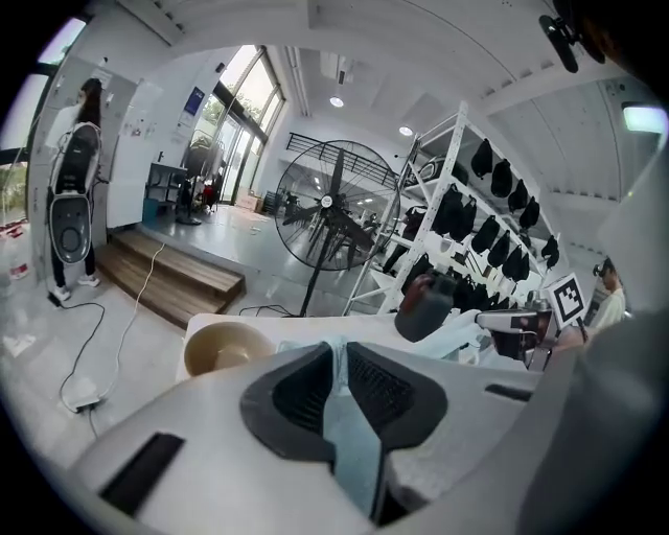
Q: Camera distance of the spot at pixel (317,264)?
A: About 1.01 m from the camera.
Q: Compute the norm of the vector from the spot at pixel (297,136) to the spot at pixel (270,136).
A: Estimated: 1.07 m.
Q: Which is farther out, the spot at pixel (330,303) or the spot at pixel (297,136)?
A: The spot at pixel (297,136) is the farther one.
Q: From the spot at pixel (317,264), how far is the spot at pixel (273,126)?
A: I get 6.12 m.
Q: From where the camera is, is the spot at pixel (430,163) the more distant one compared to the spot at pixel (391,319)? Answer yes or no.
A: yes
